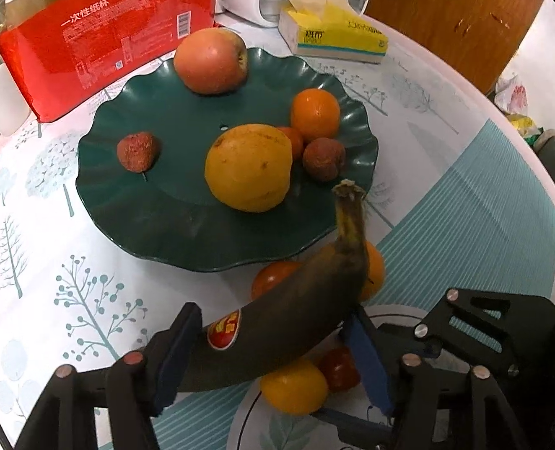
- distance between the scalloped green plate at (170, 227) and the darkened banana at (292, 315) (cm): 10
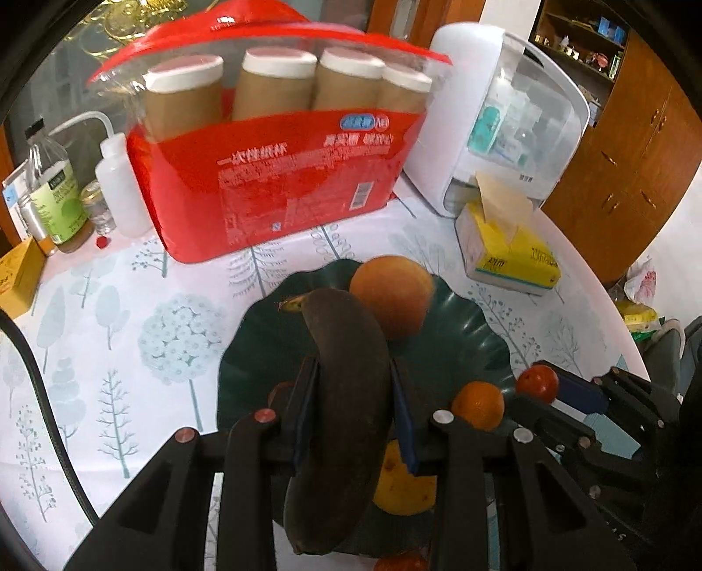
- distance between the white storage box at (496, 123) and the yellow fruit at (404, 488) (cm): 37
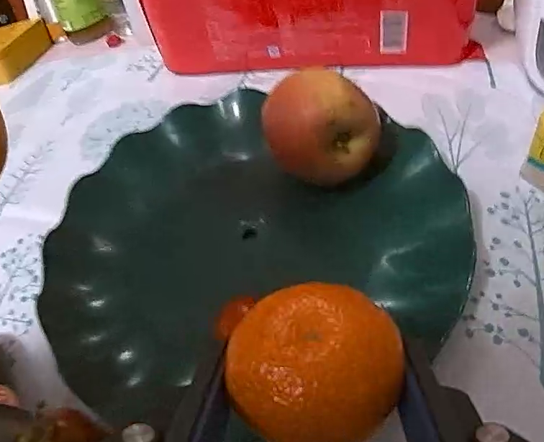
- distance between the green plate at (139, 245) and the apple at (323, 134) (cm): 13
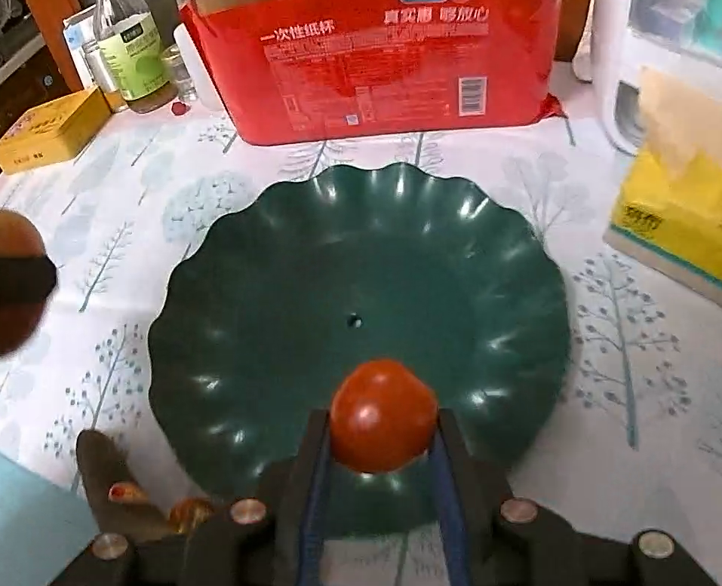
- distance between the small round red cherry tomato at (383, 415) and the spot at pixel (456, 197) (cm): 22
